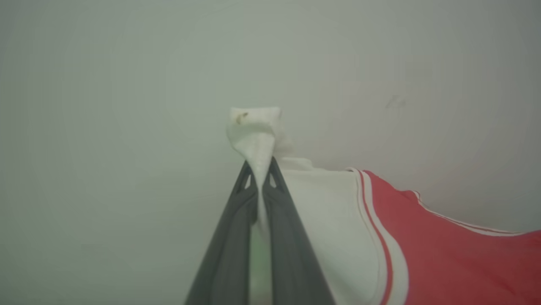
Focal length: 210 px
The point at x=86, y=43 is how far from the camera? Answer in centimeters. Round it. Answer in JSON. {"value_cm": 17}
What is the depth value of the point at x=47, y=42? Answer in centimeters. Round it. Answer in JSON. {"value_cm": 16}
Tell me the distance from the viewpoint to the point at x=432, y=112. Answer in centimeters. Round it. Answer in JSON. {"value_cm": 21}
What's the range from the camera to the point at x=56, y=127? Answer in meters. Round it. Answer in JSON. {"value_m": 0.19}
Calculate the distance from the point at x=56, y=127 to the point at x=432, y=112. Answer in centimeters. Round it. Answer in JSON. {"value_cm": 37}
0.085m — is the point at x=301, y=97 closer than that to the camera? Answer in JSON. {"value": false}
